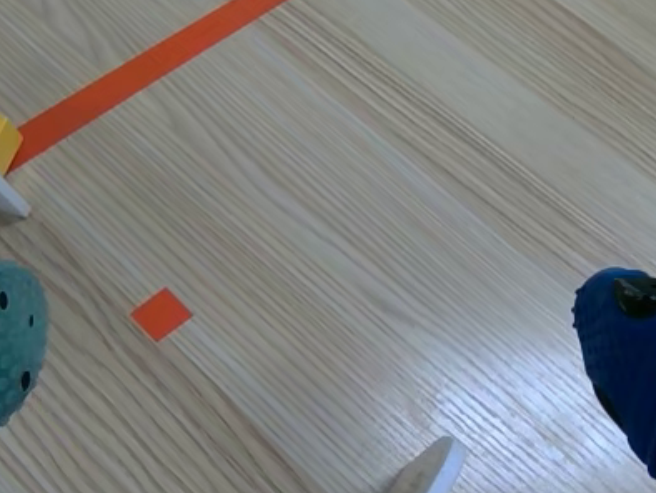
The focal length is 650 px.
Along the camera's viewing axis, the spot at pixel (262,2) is 0.395 meters out.
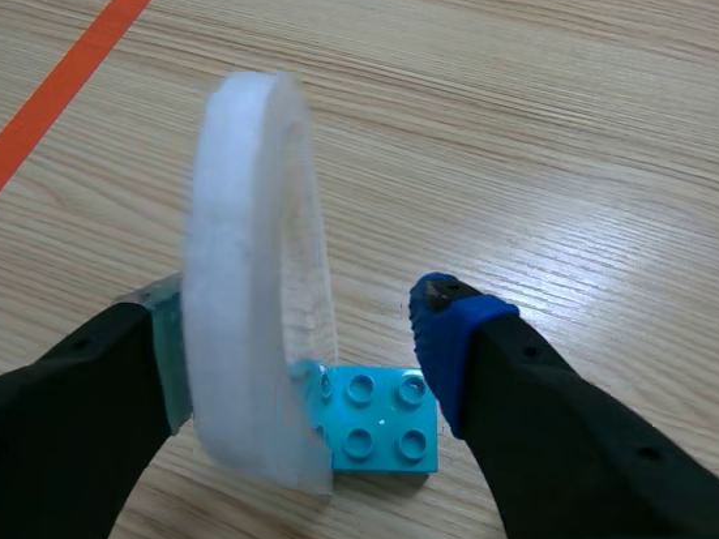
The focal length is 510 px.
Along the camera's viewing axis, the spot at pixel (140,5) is 0.273 meters out.
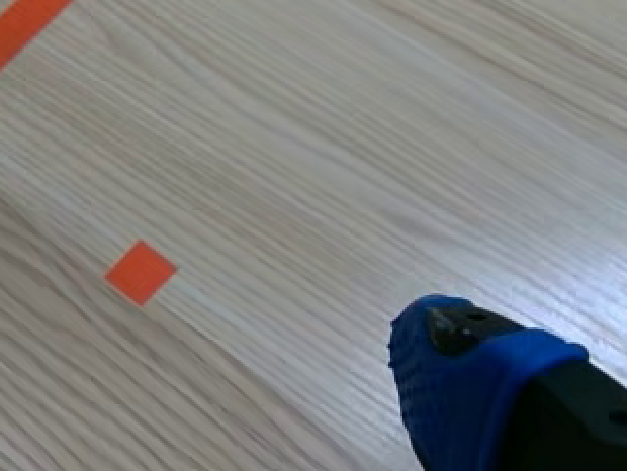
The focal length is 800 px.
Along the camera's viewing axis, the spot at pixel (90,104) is 0.317 meters out.
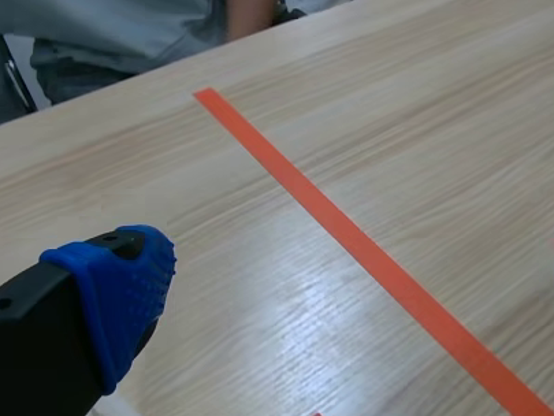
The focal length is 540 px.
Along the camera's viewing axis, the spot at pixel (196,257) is 0.371 meters out.
